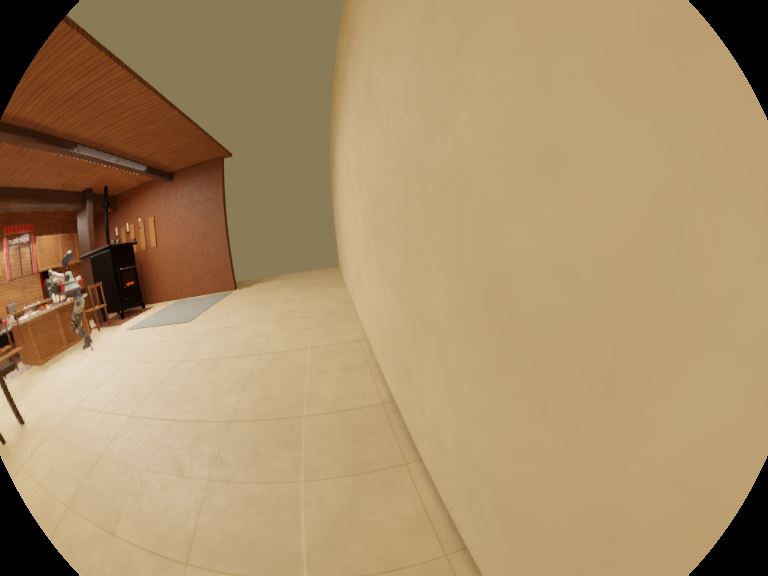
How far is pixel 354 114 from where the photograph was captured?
4.346 feet

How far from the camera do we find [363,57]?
2.871 feet

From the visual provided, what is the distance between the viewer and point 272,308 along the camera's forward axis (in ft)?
11.055

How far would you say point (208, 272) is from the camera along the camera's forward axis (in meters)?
4.820

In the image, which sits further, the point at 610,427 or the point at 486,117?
the point at 486,117

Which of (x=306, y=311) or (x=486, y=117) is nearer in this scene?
(x=486, y=117)

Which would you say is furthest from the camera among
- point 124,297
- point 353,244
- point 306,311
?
point 124,297

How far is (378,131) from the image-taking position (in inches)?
33.55

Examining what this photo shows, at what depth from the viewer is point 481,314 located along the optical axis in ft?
1.310

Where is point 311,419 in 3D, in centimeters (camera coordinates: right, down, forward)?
(-38.9, 70.5, 119.0)

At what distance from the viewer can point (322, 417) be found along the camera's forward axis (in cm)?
120.7

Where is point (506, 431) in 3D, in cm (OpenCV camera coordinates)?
(20.3, 23.8, 33.8)

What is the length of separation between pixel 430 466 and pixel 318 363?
1225mm

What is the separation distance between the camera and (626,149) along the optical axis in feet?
0.376

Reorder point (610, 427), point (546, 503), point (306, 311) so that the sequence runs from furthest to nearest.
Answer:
point (306, 311) → point (546, 503) → point (610, 427)

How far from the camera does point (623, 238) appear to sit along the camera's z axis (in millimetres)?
142

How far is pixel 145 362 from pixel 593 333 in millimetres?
3176

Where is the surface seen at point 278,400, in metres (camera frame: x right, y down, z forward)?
(-0.647, 0.690, 1.352)

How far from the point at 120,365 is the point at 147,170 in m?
4.016

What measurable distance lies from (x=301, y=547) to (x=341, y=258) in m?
4.689

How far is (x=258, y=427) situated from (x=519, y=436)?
1303mm

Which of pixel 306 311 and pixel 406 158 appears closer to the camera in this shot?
pixel 406 158

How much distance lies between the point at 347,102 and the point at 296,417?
7.112 feet
